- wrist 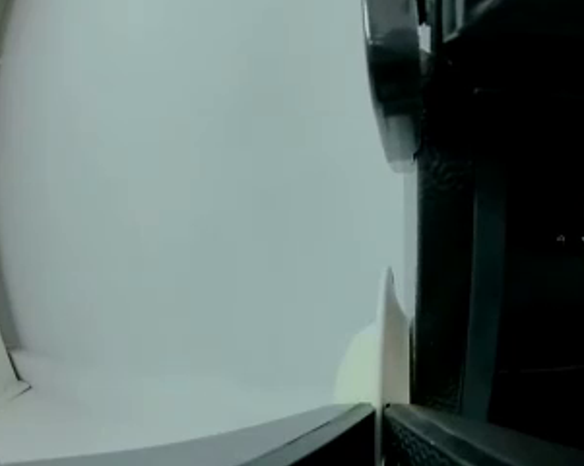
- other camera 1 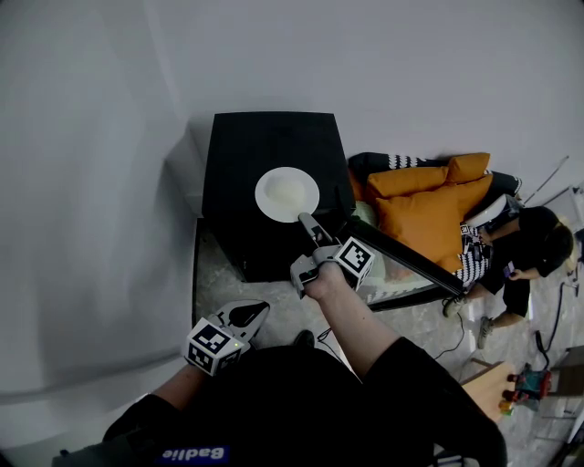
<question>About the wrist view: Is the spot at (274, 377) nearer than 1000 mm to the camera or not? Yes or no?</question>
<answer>yes</answer>
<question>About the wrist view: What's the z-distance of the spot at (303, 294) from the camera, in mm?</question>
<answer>675</answer>
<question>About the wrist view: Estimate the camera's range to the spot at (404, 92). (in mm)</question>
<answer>78</answer>
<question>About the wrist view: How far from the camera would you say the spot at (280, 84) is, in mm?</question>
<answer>670</answer>
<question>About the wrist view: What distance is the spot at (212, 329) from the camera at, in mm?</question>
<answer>766</answer>
